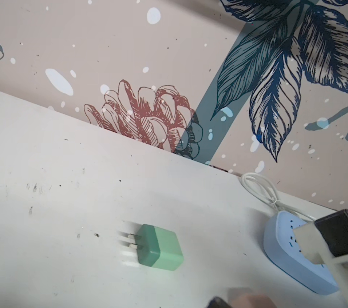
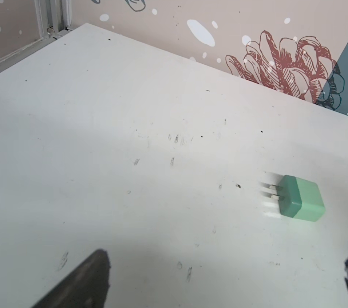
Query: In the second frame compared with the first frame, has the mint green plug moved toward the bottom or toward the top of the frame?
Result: toward the top
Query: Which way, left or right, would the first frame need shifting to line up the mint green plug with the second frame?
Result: right
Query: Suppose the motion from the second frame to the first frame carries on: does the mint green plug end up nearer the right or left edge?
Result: left
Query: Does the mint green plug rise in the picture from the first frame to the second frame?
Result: yes
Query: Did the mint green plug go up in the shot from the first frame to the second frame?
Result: yes
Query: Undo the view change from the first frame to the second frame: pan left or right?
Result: right
